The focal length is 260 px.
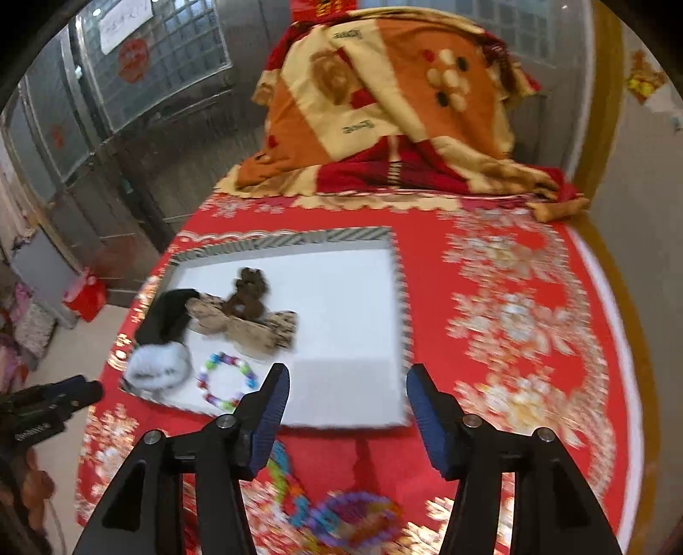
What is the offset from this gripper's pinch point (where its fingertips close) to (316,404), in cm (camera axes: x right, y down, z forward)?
(-2.7, 5.8, 10.1)

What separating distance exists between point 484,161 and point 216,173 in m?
0.817

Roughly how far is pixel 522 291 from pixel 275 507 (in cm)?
35.6

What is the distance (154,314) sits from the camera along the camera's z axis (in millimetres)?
259

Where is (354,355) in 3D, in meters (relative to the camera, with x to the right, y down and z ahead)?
(0.010, 0.052, 0.255)

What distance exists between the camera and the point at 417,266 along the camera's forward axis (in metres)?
0.318

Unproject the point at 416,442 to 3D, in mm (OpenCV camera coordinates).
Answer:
(64, 123, 202)

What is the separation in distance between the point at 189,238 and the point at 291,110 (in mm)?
323

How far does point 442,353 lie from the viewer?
248 millimetres

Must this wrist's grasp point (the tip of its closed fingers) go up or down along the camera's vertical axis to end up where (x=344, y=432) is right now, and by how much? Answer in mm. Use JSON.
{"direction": "down", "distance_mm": 79}

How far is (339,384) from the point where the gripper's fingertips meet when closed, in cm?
11.8

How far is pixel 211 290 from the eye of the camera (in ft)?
1.095

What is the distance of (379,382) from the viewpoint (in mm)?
235

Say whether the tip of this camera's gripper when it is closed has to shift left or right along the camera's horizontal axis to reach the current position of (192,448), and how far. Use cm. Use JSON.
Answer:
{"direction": "left", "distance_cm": 4.7}

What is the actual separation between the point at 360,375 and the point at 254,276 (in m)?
0.173

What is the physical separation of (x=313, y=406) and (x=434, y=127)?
47.8 cm

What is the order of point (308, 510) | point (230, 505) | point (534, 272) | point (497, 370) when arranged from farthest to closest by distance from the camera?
point (534, 272), point (497, 370), point (308, 510), point (230, 505)

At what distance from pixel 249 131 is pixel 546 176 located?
2.521ft

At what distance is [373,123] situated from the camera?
425 millimetres

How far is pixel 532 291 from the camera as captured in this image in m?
0.272

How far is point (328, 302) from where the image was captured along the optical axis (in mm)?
296

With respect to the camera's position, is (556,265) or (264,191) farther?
(264,191)

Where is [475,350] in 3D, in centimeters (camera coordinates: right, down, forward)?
(13.4, 4.9, 24.3)

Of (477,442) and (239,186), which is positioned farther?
(239,186)

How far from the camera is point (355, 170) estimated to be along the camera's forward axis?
0.417 m

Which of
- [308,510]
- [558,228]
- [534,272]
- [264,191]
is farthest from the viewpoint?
[264,191]

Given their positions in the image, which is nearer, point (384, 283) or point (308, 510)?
point (308, 510)
